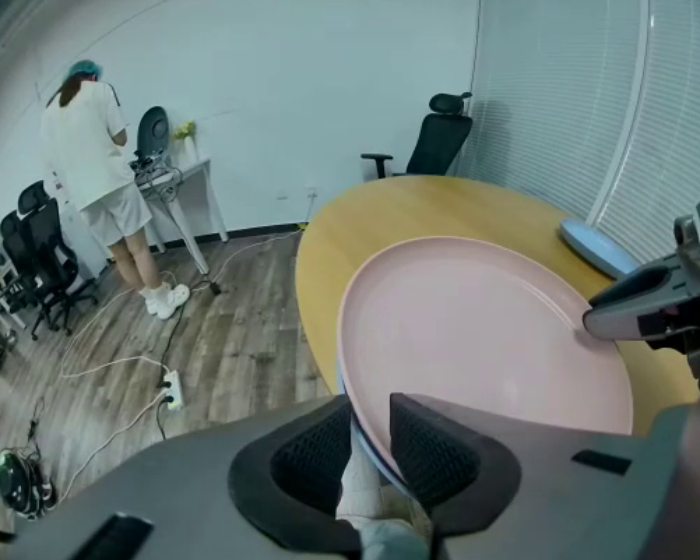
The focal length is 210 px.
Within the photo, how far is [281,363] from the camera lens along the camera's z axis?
99.4cm

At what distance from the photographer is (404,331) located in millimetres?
148

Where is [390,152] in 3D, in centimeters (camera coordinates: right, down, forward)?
(32.1, -107.4, 162.5)

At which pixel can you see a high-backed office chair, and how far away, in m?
[431,136], 1.316 m

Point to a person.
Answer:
(88, 161)

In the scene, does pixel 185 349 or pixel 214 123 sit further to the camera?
pixel 214 123

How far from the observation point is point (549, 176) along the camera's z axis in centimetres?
71.1

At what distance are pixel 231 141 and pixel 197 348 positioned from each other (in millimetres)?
1524

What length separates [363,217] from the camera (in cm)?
41.0

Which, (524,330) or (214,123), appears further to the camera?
(214,123)

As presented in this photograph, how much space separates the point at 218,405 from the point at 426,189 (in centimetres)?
121.7

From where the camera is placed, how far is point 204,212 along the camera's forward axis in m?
1.755

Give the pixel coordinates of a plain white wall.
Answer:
(340, 64)

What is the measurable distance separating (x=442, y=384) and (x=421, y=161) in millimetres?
1666

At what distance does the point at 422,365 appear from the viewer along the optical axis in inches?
5.36

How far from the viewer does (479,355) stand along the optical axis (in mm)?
141

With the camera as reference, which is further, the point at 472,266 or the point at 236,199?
the point at 236,199

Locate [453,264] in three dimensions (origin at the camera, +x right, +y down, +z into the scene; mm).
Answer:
(99, -16, 190)

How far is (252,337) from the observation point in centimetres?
111.4

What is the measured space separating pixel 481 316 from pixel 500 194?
68.6cm
